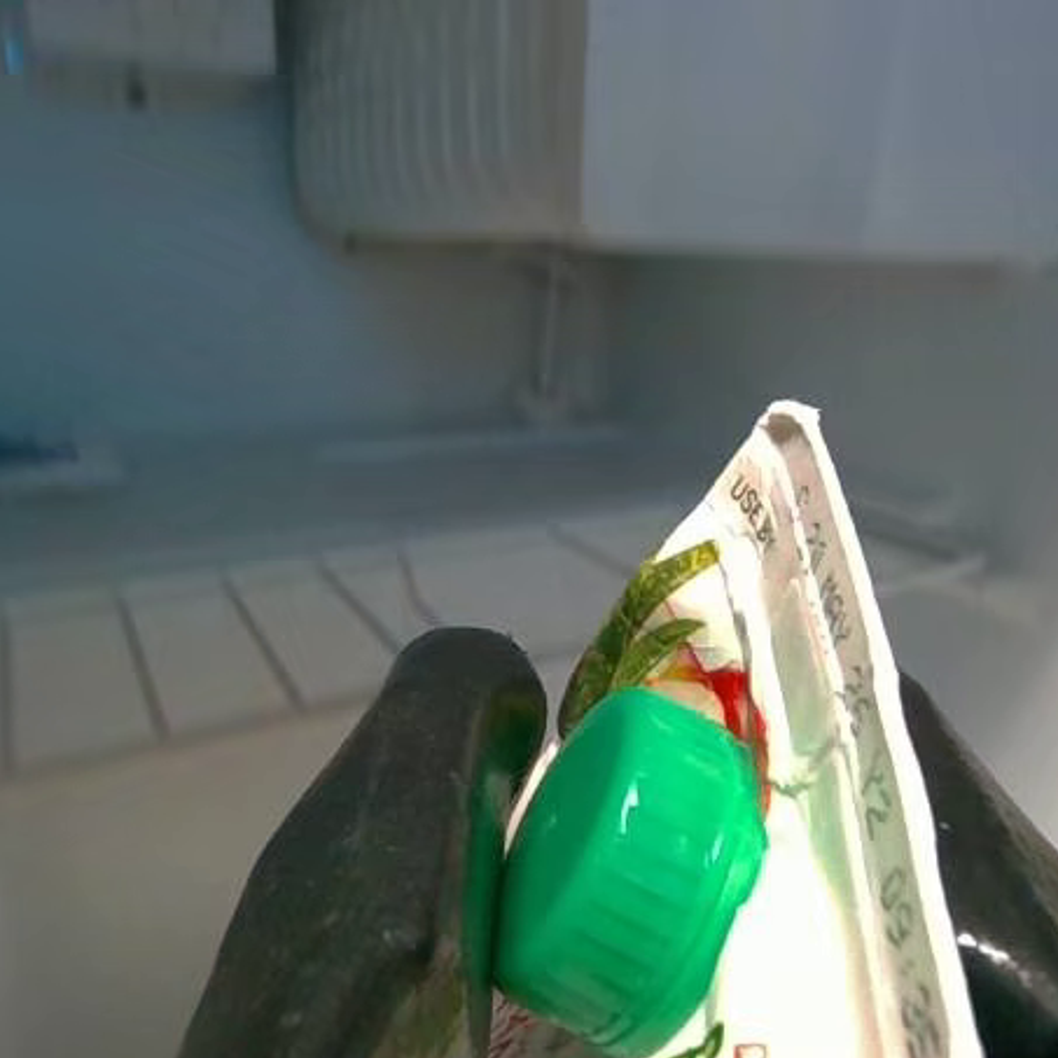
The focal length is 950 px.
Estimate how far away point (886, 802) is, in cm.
6.7
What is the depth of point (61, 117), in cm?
35.8
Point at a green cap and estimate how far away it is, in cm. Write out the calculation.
Position in the image: (636, 853)
Edges: (563, 1025), (697, 716)
Span in pixels = sqrt((697 - 563)^2 + (1025 - 716)^2) = 337 px
Real span: about 2.6 cm
Depth = focal length * real span / span in pixels = 950 * 2.6 / 337 = 7.3 cm
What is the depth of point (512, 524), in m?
0.35
